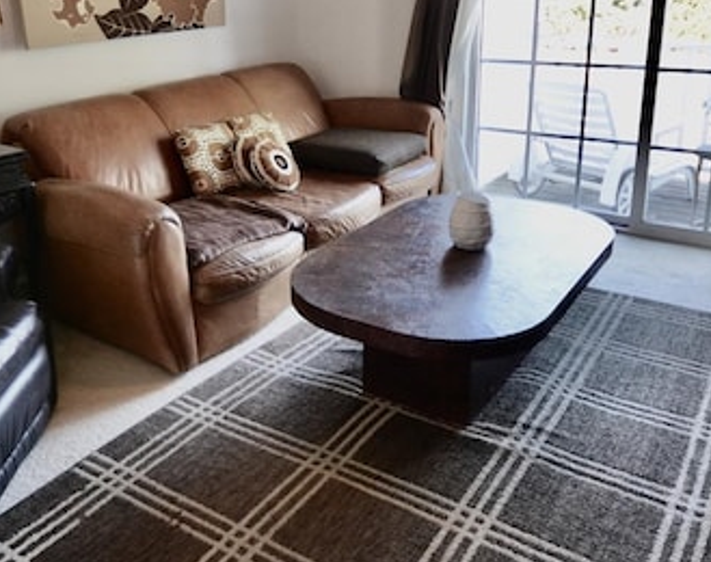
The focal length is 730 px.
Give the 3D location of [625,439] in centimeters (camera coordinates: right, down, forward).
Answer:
(81, 47, 235)

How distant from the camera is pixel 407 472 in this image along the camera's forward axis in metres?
2.18

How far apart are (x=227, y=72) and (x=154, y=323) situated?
1.89m

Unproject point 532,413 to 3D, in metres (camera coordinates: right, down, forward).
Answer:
(0.56, 0.41, 2.46)

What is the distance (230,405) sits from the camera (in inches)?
97.8

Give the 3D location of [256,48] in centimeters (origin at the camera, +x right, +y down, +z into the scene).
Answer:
(-60, -140, 423)

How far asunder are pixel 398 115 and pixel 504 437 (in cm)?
221

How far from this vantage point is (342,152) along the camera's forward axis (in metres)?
3.60

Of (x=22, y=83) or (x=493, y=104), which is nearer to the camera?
(x=22, y=83)

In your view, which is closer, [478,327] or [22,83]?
[478,327]

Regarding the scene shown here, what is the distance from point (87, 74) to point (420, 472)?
234 centimetres

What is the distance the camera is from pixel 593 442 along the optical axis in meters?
2.33

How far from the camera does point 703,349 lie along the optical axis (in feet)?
9.43

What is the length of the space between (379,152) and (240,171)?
709mm

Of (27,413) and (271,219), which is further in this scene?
(271,219)

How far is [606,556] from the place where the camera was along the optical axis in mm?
1912

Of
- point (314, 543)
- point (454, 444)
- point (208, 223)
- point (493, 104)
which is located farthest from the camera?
point (493, 104)

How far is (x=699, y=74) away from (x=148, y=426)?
303 cm

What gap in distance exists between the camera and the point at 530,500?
2.09 meters

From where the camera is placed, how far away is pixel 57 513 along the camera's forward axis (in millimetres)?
1982

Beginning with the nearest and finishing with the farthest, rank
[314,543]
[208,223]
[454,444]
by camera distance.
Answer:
[314,543]
[454,444]
[208,223]

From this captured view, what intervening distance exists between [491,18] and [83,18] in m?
2.22

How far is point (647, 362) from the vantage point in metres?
2.78
